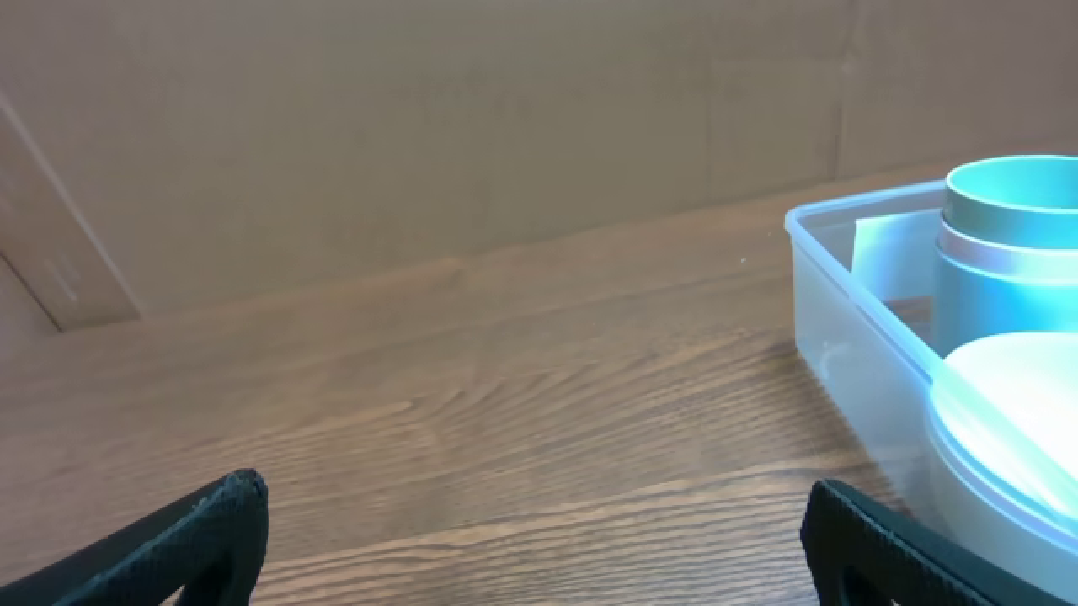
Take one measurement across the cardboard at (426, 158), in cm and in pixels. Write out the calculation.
Real span ≈ 96.3 cm
Opposite edges: (46, 158), (965, 158)
Span in pixels = 965 − 46 = 919 px
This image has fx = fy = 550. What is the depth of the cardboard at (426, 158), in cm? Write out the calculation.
Depth = focal length × real span / span in pixels = 550 × 96.3 / 919 = 57.6 cm
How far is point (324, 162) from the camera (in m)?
0.552
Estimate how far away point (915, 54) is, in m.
0.559
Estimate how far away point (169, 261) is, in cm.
58.7
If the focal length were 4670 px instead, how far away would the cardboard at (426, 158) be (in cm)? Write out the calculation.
Depth = focal length × real span / span in pixels = 4670 × 96.3 / 919 = 489.4 cm
